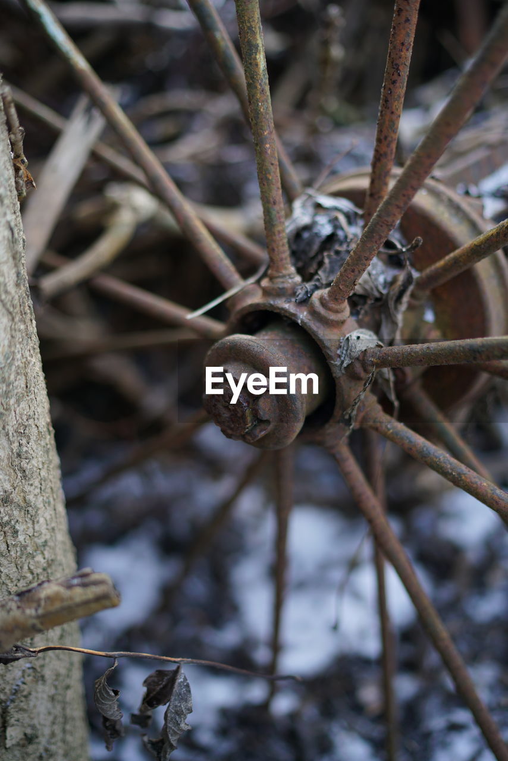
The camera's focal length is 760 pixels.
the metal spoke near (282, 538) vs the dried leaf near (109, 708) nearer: the dried leaf
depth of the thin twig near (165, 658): 0.410 m
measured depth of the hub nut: 0.432 m
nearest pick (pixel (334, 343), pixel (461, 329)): pixel (334, 343)
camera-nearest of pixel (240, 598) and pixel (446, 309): pixel (446, 309)
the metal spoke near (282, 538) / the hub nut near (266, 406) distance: 0.179 m
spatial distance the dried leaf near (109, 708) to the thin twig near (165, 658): 0.037 m
